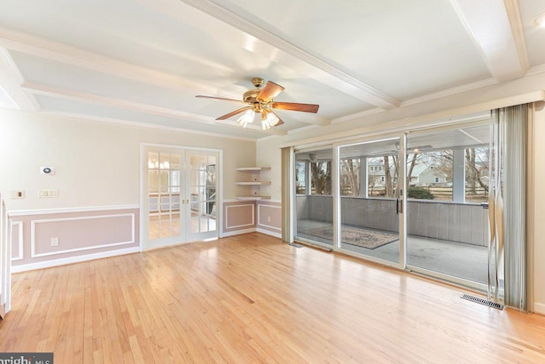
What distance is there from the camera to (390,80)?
2597 millimetres

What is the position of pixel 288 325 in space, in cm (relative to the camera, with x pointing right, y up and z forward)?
(15, -136, 213)

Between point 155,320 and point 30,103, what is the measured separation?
351cm

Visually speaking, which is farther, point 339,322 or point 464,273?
point 464,273

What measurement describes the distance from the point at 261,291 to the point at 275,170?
329 cm

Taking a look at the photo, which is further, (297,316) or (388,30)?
(297,316)

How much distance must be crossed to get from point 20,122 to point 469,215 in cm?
766

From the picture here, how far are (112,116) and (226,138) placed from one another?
236 centimetres

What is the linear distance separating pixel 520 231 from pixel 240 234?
4.99 metres

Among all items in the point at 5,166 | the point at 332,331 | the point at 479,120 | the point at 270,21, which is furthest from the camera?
the point at 5,166

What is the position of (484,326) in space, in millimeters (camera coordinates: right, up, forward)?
(1982, -1347, 2071)

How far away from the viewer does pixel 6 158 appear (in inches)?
136

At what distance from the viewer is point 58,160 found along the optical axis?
3.80m

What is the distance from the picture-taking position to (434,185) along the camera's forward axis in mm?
3770

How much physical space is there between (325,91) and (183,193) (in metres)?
3.68

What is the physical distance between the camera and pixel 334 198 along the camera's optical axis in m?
4.40

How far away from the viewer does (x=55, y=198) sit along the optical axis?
378cm

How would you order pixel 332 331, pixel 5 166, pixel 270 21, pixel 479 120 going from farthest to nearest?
pixel 5 166 → pixel 479 120 → pixel 332 331 → pixel 270 21

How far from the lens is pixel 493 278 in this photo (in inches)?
96.8

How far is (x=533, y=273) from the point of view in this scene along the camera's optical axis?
2.28 meters

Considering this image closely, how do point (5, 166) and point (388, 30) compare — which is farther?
point (5, 166)

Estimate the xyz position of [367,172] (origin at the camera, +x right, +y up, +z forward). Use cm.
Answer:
(192, 19, 452)

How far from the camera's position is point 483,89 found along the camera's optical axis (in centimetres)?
260
